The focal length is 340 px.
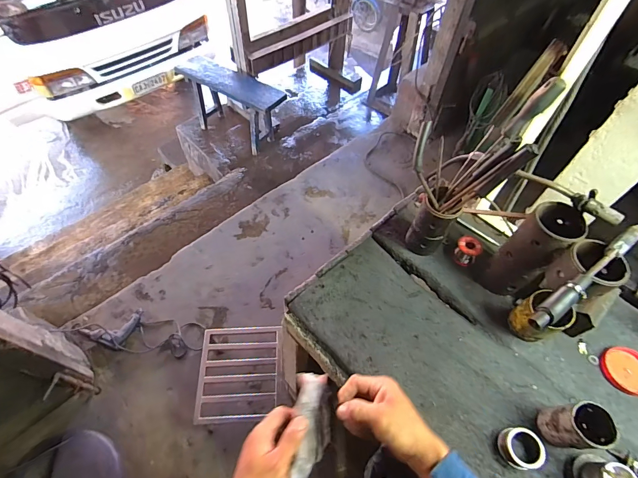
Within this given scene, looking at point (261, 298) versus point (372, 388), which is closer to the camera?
point (372, 388)

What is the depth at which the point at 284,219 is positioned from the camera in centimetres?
204.1

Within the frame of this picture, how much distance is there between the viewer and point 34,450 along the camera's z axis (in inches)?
52.74

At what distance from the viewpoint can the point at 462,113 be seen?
7.478 ft

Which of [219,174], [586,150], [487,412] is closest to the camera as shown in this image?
[487,412]

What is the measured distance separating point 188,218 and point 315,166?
37.38 inches

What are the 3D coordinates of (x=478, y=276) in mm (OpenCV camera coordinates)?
(373, 89, 815)

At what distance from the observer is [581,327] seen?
0.71 m

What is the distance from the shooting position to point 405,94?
8.271 feet

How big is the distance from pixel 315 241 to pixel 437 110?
1259mm

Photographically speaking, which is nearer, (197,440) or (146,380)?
(197,440)

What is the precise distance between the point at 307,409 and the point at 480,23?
234.3 centimetres

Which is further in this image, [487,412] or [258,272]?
[258,272]

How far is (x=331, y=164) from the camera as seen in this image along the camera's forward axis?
7.660 ft

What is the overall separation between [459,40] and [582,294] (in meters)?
1.91

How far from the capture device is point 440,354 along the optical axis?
2.406 feet

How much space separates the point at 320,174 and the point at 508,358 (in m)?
1.73

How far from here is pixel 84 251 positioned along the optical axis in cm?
244.6

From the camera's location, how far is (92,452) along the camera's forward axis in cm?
131.0

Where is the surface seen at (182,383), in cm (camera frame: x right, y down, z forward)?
(-59.9, 63.4, 148.5)

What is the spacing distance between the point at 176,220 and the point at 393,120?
1.80 m

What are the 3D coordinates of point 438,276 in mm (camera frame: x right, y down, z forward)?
(286, 89, 829)

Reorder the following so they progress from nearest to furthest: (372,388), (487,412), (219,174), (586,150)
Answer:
(372,388), (487,412), (586,150), (219,174)
